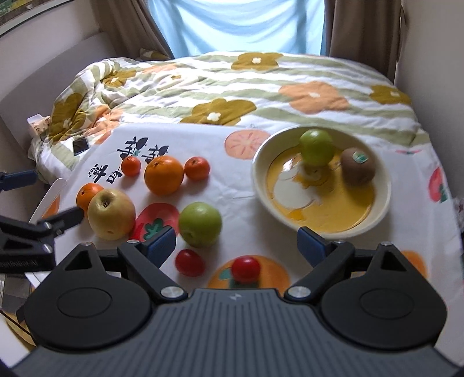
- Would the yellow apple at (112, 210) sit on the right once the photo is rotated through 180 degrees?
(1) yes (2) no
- (1)
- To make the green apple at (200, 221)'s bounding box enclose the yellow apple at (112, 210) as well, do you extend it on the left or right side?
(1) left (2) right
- (1)
